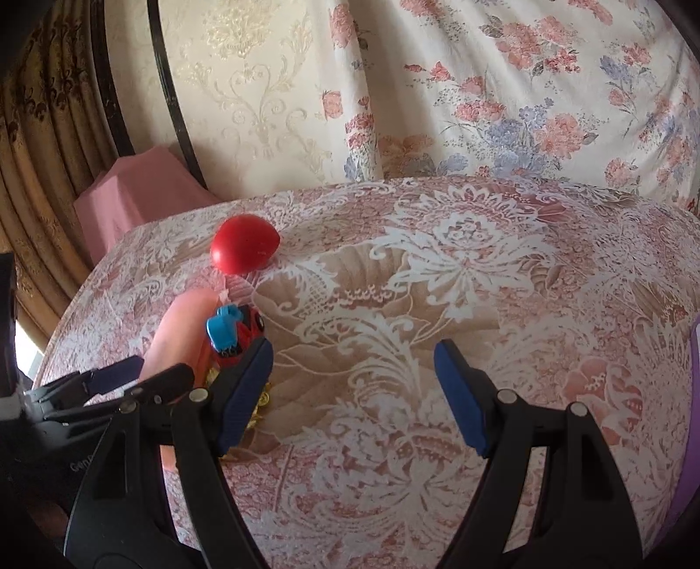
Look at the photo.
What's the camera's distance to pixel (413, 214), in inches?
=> 11.0
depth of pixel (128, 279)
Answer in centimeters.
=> 28.7
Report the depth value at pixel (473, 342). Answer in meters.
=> 0.161
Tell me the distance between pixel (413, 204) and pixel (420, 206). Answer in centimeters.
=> 0.9
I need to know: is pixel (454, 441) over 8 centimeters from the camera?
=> yes
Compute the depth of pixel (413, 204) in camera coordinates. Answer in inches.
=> 11.6
